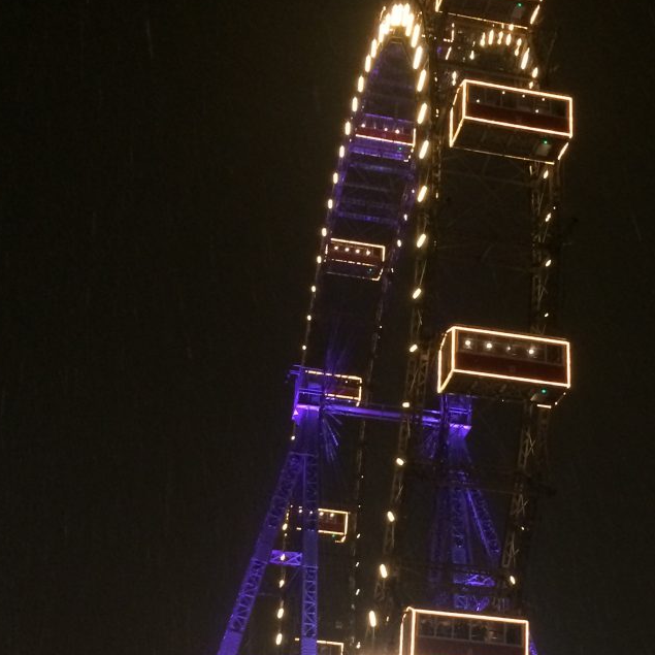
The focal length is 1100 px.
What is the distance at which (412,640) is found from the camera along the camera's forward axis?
26657mm

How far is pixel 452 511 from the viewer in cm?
3793

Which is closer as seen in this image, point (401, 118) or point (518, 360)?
point (518, 360)

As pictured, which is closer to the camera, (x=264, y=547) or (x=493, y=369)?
(x=493, y=369)

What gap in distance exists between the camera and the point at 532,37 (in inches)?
1385

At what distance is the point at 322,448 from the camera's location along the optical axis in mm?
42348

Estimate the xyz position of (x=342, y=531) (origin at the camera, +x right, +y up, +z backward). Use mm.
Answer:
(629, -8357, -44668)

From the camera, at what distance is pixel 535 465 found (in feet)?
108

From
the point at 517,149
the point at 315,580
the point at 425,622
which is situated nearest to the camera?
the point at 425,622

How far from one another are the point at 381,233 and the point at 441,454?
13496 millimetres

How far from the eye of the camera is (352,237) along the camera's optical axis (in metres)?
43.4

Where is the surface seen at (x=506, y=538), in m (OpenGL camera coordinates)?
(5.36, -6.31, -32.37)

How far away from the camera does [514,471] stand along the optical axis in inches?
1284

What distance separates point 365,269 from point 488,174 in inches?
342

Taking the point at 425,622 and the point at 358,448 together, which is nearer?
the point at 425,622

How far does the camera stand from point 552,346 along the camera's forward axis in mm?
30277

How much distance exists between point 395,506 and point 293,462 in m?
10.2

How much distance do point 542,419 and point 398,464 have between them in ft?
14.9

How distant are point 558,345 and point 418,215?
7504mm

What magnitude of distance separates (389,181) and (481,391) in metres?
14.3

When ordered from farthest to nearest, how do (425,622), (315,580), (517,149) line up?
1. (315,580)
2. (517,149)
3. (425,622)

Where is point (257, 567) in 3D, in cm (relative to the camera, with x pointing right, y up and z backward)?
(-257, -879, -3997)

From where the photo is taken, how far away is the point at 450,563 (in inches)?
1214
